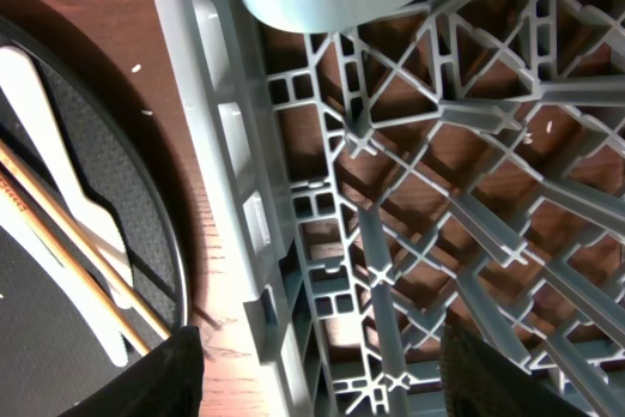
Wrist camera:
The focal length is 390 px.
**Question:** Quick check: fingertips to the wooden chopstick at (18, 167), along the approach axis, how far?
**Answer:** 0.153 m

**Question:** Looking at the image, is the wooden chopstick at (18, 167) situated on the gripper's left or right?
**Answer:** Left

